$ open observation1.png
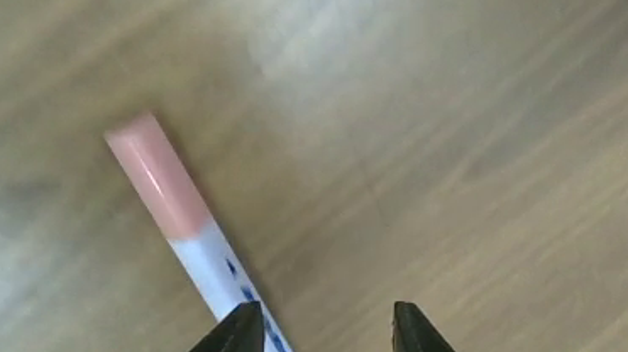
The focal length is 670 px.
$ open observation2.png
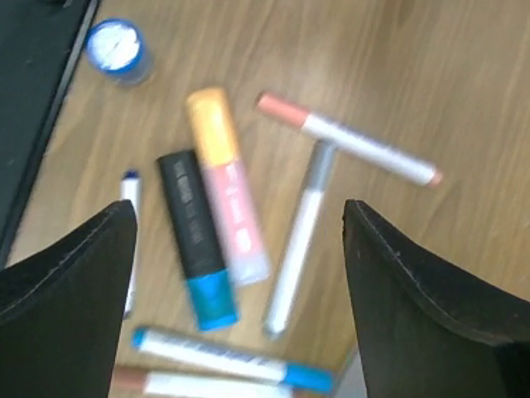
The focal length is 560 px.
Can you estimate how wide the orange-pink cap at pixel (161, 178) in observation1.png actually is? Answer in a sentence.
It measures about 0.013 metres.

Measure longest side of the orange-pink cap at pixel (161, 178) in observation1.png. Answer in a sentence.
It comes to about 0.031 metres.

